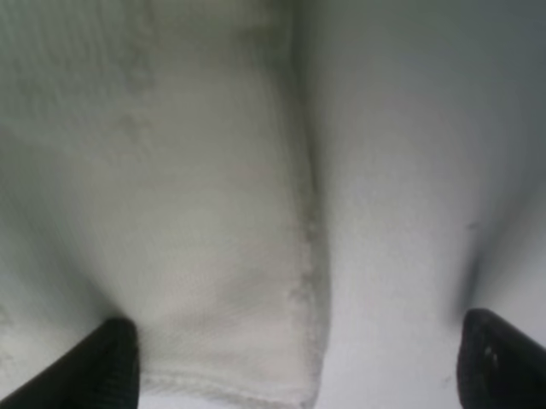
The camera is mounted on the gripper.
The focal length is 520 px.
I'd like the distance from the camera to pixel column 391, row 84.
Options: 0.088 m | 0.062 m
0.088 m
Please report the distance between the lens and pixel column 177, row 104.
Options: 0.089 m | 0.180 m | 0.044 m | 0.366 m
0.089 m
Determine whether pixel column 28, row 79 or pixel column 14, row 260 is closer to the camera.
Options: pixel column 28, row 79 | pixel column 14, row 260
pixel column 28, row 79
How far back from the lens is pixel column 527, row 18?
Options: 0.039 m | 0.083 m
0.083 m
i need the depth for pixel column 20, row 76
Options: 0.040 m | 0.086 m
0.086 m
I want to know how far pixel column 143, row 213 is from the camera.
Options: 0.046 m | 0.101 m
0.101 m
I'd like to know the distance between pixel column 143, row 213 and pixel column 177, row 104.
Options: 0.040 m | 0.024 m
0.024 m
